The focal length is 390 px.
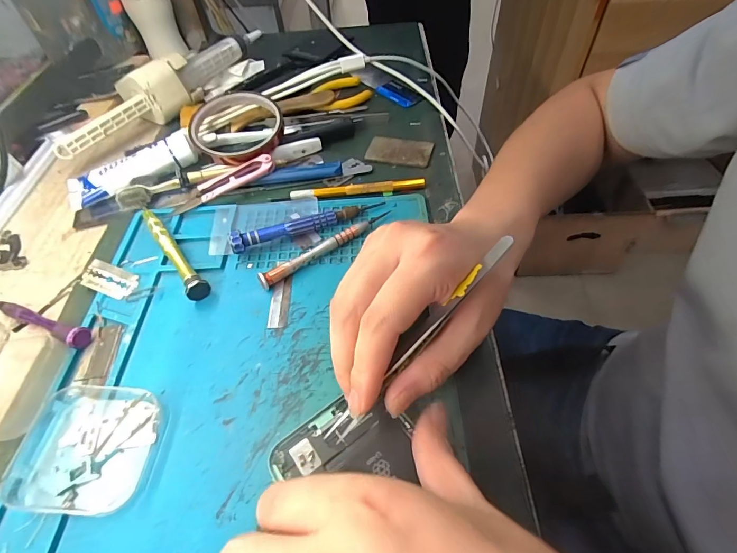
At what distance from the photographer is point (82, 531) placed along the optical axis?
19.6 cm

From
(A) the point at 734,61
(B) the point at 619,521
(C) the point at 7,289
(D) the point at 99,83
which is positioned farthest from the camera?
(D) the point at 99,83

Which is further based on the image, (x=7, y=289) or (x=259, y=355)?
(x=7, y=289)

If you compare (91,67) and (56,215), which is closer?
(56,215)

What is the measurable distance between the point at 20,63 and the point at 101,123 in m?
0.217

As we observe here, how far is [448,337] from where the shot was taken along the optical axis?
19.7 cm

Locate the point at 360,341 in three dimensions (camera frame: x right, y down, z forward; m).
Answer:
(-0.004, 0.031, 0.183)

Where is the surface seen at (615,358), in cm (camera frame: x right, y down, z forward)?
(25.0, 8.3, 39.5)

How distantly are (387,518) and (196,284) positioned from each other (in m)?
0.202

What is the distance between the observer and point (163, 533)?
19.5 cm

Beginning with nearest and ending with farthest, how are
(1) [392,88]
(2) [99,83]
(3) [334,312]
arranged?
(3) [334,312], (1) [392,88], (2) [99,83]

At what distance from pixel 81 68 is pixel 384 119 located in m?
0.375

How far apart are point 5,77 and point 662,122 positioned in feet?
2.217

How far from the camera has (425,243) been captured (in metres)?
0.185

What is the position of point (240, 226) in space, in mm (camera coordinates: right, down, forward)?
(-106, -41, 322)

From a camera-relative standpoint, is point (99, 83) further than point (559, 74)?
No

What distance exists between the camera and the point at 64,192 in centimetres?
36.2

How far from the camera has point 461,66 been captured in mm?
1524

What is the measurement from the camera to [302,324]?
0.860ft

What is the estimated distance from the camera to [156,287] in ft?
0.926

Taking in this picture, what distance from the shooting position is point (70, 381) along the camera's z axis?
0.244m

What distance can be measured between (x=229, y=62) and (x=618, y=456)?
0.573 meters

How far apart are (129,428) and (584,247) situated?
1.097 meters
